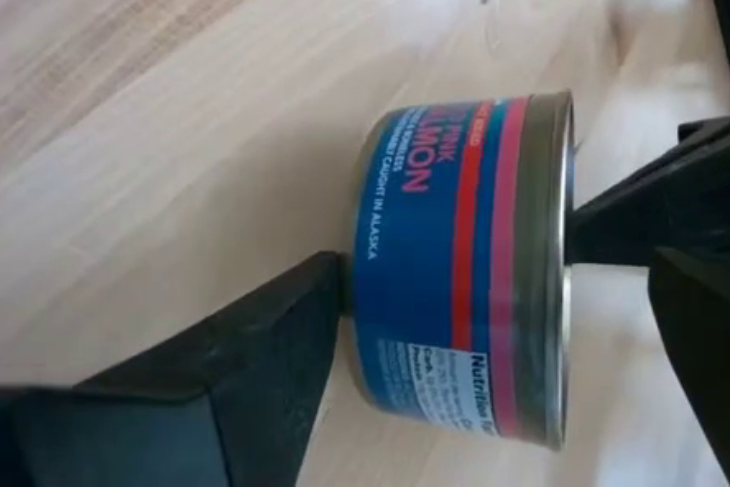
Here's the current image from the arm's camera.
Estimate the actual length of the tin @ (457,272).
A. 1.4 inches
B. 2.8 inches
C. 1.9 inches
B. 2.8 inches
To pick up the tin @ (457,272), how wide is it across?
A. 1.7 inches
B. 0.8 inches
A. 1.7 inches
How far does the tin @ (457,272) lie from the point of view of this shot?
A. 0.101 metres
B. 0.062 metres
A. 0.101 metres
